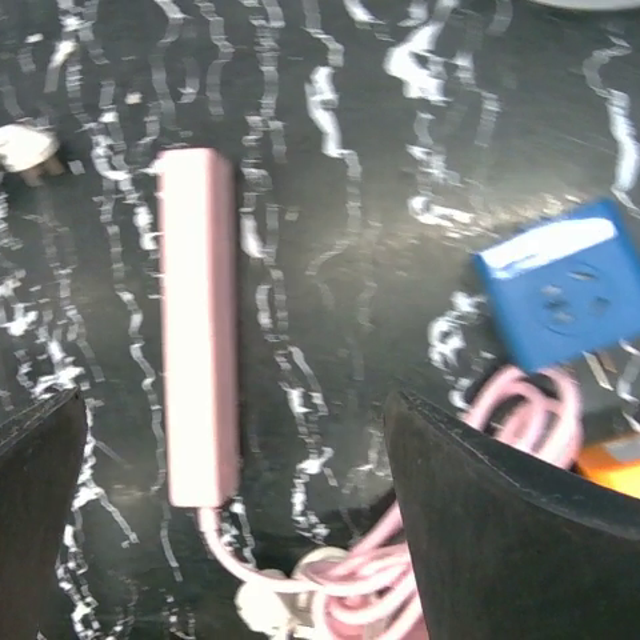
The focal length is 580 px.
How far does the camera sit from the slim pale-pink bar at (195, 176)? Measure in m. 0.314 metres
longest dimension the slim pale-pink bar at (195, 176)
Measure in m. 0.196 metres
